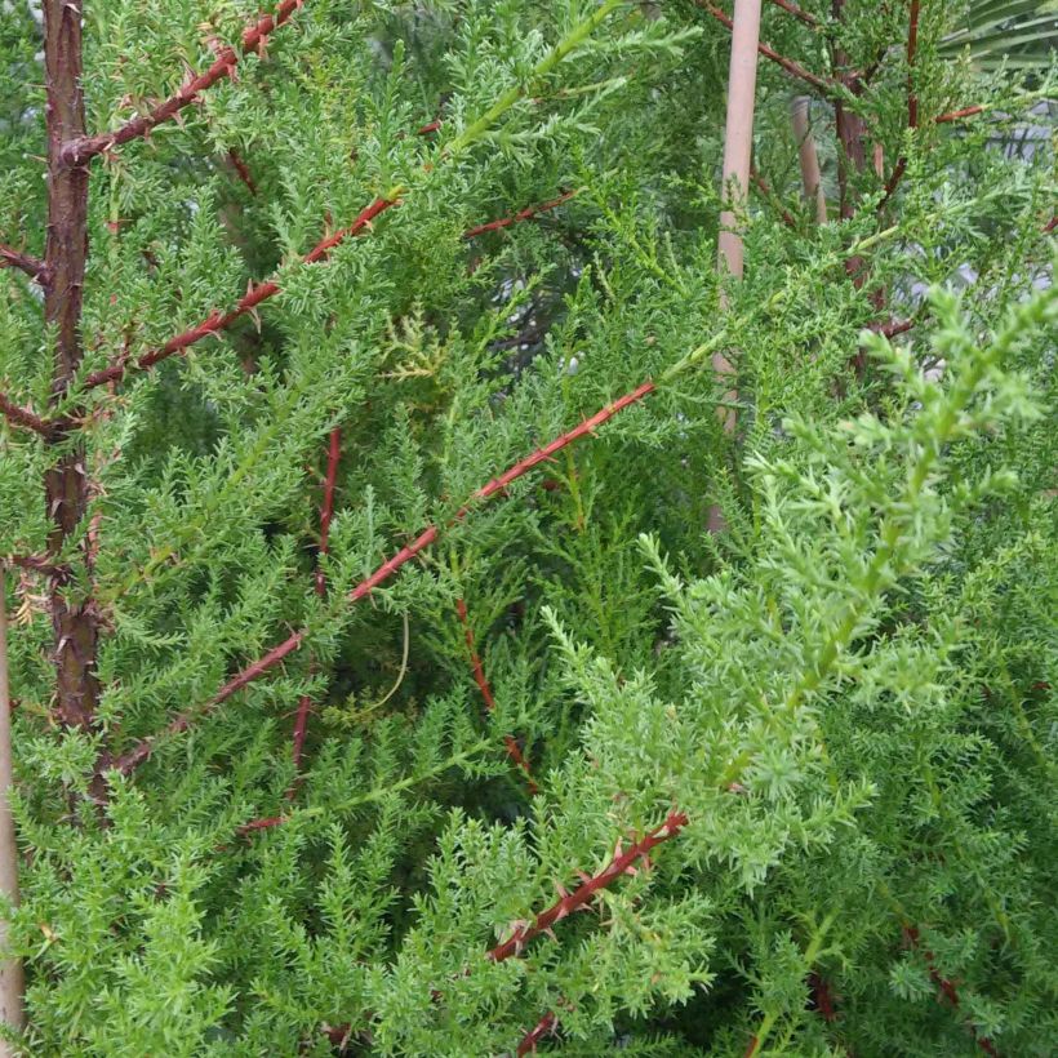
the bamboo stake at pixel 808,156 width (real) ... 0.4 in
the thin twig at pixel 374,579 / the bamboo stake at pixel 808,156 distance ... 17.5 in
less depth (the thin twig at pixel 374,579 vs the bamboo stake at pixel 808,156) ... the thin twig
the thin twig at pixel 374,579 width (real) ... 0.2 in
